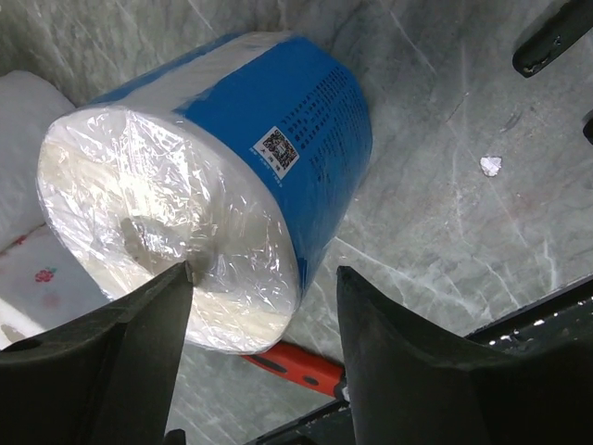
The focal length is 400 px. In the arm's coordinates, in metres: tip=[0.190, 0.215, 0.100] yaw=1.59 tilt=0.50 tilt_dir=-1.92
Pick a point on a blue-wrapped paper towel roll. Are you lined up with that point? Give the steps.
Blue-wrapped paper towel roll: at (201, 171)
Going straight down, the gripper lands at: (263, 271)
Gap right in the image ≈ -0.012 m
Gap up in the image ≈ 0.047 m
Image right, in the arm's axes = (cos(yaw), sin(yaw)) = (cos(1.59), sin(1.59)) = (-0.019, 1.000)
Image up, in the arm's axes = (-sin(yaw), cos(yaw)) = (-1.000, -0.019)
Move = gap right · image right + gap up · image up = -0.012 · (-0.019, 1.000) + 0.047 · (-1.000, -0.019) = (-0.047, -0.013) m
New position = tip + move = (0.190, 0.215) + (-0.047, -0.013) = (0.143, 0.202) m
Distance to move = √((-0.047)² + (-0.013)²) = 0.049 m
Lined up (within 0.02 m)? 0.049 ≥ 0.02, so no
